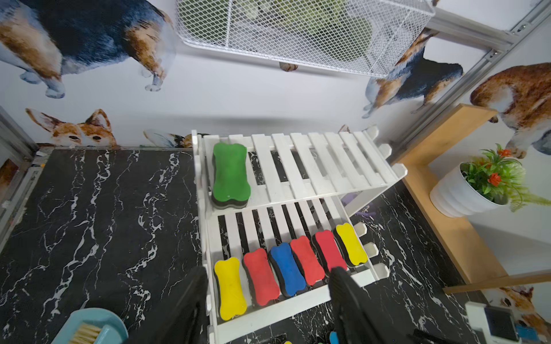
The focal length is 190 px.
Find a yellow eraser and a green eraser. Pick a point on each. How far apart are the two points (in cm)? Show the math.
Yellow eraser: pixel (226, 268), depth ~ 28.5 cm
Green eraser: pixel (230, 188), depth ~ 19.0 cm
Difference across the image ~ 12.3 cm
Depth difference = 28.5 - 19.0 = 9.5 cm
Straight-line distance = sqrt(difference across the image**2 + depth difference**2) = sqrt(12.3**2 + 9.5**2) = 15.5 cm
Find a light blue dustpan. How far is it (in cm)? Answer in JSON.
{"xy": [102, 318], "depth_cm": 32.0}
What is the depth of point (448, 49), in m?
0.516
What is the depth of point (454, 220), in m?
0.570
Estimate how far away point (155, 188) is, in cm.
47.8
